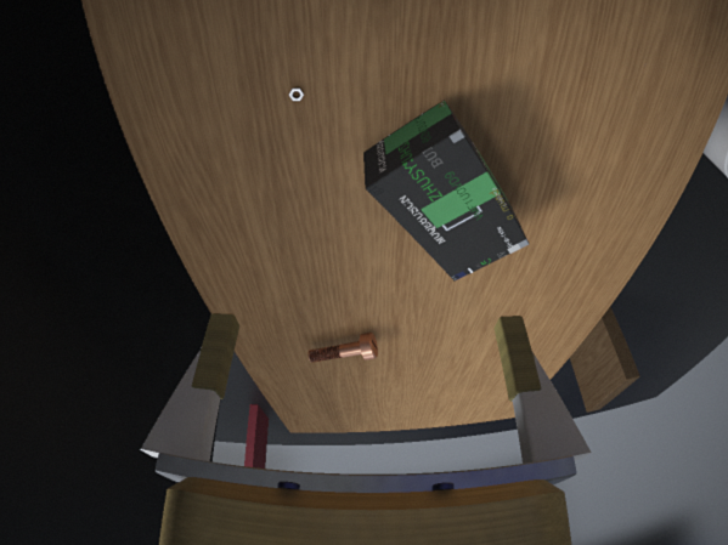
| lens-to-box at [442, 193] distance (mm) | 270 |
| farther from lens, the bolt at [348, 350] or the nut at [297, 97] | bolt |
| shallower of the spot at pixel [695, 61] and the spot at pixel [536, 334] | spot at pixel [695, 61] |
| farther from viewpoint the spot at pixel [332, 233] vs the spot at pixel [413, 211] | spot at pixel [332, 233] |
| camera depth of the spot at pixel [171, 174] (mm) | 306 |
